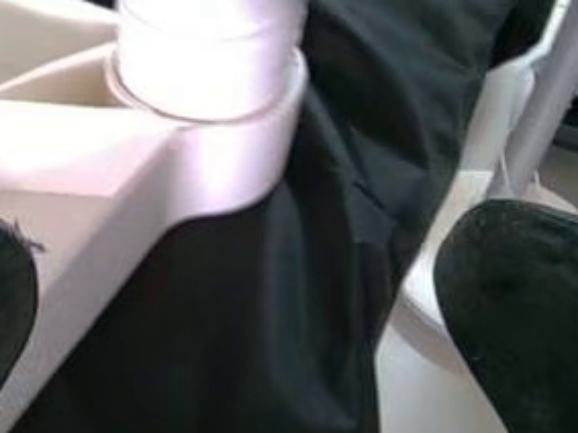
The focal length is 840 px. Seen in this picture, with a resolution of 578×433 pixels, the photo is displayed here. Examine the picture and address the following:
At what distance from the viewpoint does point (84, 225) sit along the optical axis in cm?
19.5

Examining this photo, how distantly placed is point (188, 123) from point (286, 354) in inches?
2.42

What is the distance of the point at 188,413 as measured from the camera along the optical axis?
7.47 inches

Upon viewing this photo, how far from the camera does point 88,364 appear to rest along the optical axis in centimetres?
19.3

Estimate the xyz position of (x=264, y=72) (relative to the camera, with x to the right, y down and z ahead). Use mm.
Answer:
(-6, -34, 196)

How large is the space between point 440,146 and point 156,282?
0.129m

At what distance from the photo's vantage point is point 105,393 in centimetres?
18.9

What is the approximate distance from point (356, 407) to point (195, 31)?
100 mm

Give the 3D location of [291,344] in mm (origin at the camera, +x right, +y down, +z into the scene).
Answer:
(0, 32, 209)

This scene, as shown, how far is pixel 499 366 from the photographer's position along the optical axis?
9.2 centimetres

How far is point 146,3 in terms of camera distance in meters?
0.179

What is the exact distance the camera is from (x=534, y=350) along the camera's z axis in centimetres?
8.5

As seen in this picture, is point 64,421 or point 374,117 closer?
point 64,421

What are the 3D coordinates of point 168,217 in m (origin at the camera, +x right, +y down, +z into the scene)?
(-0.032, 0.000, 0.219)

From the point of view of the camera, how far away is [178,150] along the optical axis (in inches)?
8.06

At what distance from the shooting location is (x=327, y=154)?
0.256 metres

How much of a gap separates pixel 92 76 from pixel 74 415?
0.276ft

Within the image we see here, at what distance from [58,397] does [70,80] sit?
79mm

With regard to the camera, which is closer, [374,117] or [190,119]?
[190,119]
